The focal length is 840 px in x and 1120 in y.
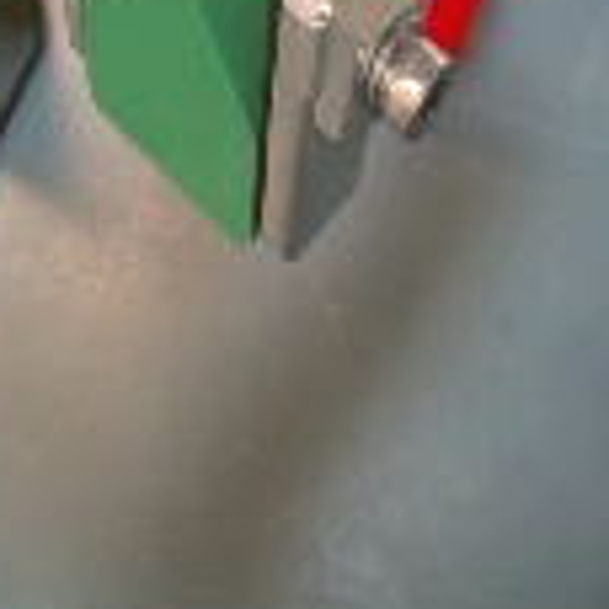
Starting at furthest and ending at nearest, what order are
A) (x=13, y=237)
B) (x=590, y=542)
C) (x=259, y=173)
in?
1. (x=13, y=237)
2. (x=590, y=542)
3. (x=259, y=173)

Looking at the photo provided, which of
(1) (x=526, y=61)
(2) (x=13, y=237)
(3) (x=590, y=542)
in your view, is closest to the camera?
(3) (x=590, y=542)

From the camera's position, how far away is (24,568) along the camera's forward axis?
8.19 inches

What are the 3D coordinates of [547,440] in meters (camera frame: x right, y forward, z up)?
(0.064, 0.240, -0.027)

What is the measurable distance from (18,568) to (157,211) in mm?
95

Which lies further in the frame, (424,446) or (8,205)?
(8,205)

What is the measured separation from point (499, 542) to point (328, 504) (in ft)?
0.143

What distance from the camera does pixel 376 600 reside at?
21.6cm

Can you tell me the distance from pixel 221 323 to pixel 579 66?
14.8 centimetres

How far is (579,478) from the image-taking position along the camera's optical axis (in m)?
0.237

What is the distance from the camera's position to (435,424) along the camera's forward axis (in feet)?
0.783

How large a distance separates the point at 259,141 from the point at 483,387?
13.7 cm

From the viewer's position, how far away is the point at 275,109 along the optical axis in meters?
0.118

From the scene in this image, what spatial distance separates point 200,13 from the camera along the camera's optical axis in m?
0.118

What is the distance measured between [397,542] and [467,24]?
141mm

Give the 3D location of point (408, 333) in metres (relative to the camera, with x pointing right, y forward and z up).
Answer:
(0.029, 0.250, -0.006)

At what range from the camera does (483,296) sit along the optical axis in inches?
10.18

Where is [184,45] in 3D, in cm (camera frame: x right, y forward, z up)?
(-1.8, 12.4, 2.9)

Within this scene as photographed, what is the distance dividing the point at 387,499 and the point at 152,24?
0.131 m

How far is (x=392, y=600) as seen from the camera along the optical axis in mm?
216

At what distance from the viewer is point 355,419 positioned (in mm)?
236

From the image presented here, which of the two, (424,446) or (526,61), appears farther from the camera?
(526,61)
